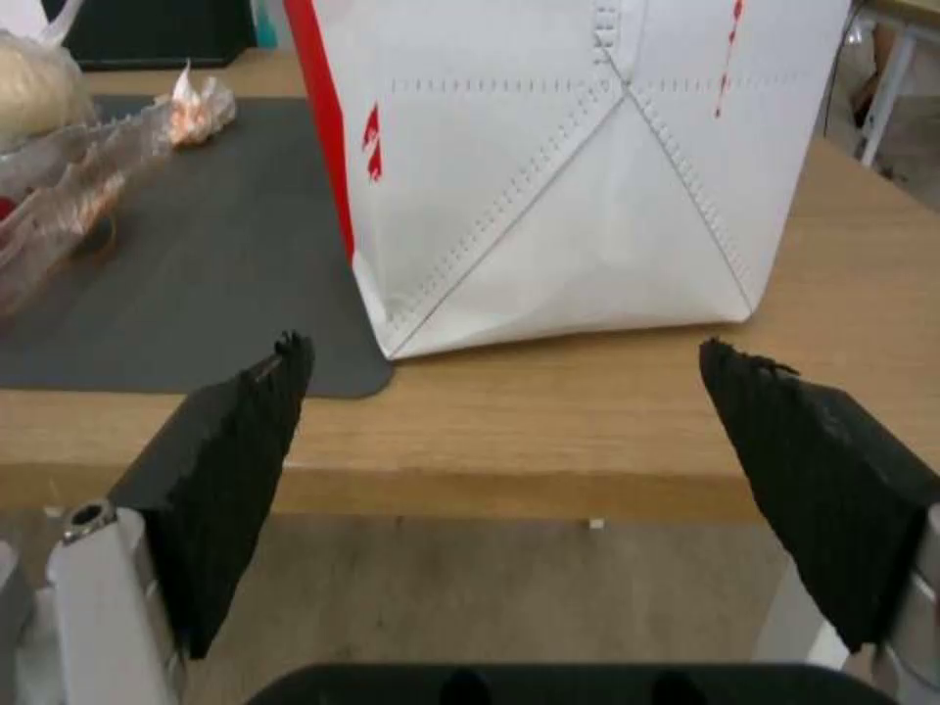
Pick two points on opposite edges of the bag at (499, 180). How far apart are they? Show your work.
Physical size: about 22.7 cm
Opposite edges: (332, 180), (797, 180)
Size in the image = 797 - 332 = 465 px
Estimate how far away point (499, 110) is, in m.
0.193
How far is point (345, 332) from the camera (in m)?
0.261
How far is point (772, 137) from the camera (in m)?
0.214
